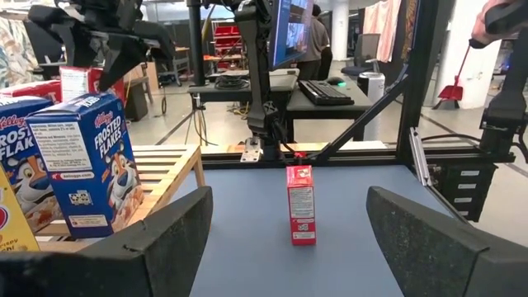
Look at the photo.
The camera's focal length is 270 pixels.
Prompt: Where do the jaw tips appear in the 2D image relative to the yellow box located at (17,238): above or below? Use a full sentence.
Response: In the 2D image, the jaw tips are above the yellow box located at (17,238).

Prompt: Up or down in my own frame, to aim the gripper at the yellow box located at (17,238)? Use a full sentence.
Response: In the gripper frame, pointing straight at the yellow box located at (17,238) requires the gripper to move down.

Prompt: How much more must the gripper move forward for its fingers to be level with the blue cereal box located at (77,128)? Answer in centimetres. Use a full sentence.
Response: Along the tool axis, the blue cereal box located at (77,128) sits beyond the tool tip by 10.2 centimetres.

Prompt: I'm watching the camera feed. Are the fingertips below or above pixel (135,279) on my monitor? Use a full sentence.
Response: In the photo, the fingertips are above pixel (135,279).

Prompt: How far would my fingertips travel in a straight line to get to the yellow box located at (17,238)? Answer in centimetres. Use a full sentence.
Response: The yellow box located at (17,238) lies roughly 19.0 centimetres from the fingertips.

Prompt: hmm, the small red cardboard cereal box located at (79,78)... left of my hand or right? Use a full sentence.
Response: To line up with the small red cardboard cereal box located at (79,78), the gripper must shift left.

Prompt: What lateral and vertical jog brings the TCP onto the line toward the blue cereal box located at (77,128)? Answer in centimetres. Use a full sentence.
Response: In its own frame, the gripper should go toward the blue cereal box located at (77,128) by 15.6 centimetres to the left and 0.2 centimetres up.

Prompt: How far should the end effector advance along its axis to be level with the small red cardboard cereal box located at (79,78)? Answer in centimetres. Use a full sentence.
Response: Counting only the direction the gripper points, the small red cardboard cereal box located at (79,78) is ahead of the jaw tips by 25.5 centimetres.

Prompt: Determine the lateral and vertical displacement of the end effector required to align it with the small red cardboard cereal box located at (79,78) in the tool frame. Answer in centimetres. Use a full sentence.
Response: To line the gripper up with the small red cardboard cereal box located at (79,78) in its own frame, it should move 25.1 centimetres to the left and 2.7 centimetres up.

